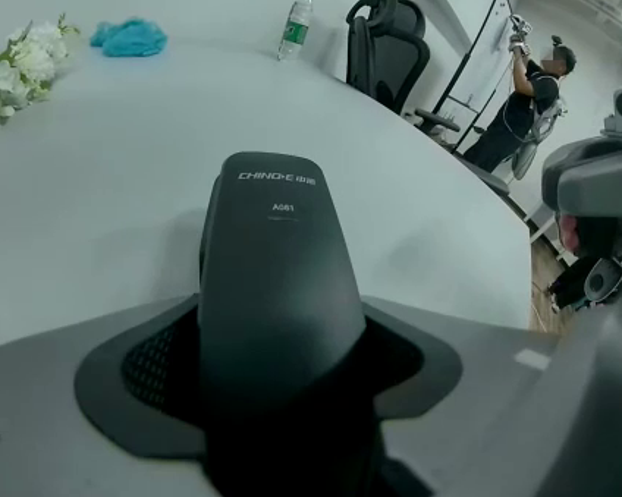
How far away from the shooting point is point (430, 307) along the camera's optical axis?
17.2 centimetres

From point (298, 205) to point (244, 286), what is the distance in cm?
4.4

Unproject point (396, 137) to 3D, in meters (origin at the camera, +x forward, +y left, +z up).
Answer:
(0.377, -0.169, 0.201)

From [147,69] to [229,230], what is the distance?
0.380 m

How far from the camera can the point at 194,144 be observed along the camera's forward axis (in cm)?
17.0

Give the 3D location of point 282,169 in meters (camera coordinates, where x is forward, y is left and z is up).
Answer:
(0.107, 0.014, 0.040)

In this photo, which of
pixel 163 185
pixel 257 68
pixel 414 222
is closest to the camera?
pixel 163 185

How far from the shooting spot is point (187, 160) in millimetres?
156

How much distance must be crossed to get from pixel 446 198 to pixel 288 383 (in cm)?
31.9

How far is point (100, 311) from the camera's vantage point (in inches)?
3.27

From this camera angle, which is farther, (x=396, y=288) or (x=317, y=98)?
(x=317, y=98)

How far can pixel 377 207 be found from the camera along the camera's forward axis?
0.218 metres

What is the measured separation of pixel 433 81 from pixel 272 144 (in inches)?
105.65

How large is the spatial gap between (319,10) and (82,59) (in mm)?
1026

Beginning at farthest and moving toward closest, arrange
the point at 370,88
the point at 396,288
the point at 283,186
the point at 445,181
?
the point at 370,88 → the point at 445,181 → the point at 396,288 → the point at 283,186

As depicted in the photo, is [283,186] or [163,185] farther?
[163,185]

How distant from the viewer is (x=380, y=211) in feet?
0.707

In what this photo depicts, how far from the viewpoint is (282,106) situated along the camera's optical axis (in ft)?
0.924

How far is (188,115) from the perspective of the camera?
0.190m

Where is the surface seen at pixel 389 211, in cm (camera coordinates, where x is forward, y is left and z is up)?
(22.1, -8.0, 3.5)

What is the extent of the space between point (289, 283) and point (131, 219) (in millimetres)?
111

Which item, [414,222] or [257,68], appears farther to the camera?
[257,68]

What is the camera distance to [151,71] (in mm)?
222
